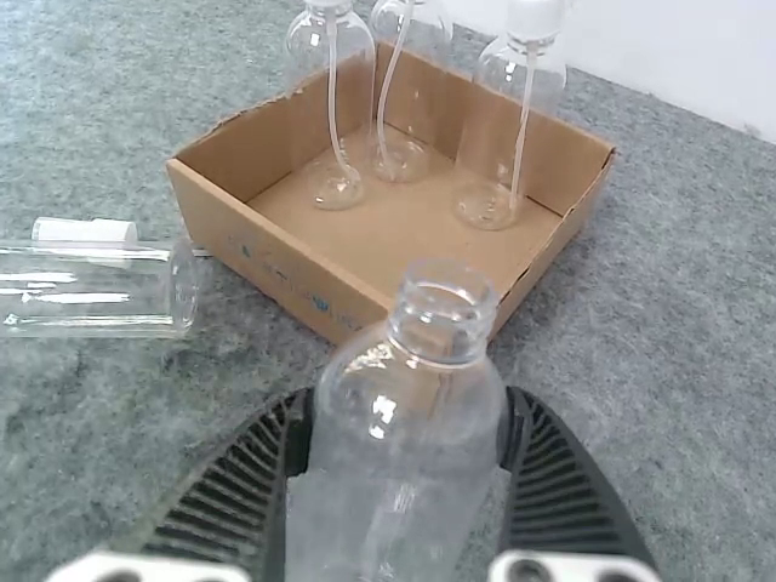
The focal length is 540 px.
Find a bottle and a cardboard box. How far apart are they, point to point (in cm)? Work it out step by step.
Bottle: at (386, 500), depth ≈ 12.2 cm
Cardboard box: at (332, 267), depth ≈ 21.3 cm
Gap in the image plane ≈ 6.1 cm
Depth gap = 21.3 − 12.2 = 9.1 cm
Total distance = √(gap in the image plane² + depth gap²) = √(6.1² + 9.1²) = 11.0 cm
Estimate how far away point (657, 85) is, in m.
0.404
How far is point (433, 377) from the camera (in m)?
0.119
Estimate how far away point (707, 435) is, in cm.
24.3
